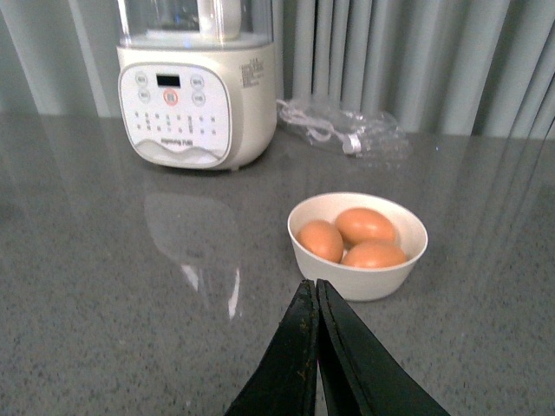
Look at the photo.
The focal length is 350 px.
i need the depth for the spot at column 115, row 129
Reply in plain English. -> Roughly 68.1 cm from the viewpoint.
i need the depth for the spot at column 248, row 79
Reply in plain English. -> Roughly 42.9 cm from the viewpoint.
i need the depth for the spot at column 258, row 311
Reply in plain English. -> Roughly 27.5 cm from the viewpoint.
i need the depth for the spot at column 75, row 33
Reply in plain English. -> Roughly 66.6 cm from the viewpoint.
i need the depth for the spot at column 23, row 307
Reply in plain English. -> Roughly 27.7 cm from the viewpoint.
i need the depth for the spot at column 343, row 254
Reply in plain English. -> Roughly 32.2 cm from the viewpoint.
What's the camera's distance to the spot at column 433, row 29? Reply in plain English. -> Approximately 58.3 cm.
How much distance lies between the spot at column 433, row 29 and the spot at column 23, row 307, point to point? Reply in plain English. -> I get 68.2 cm.
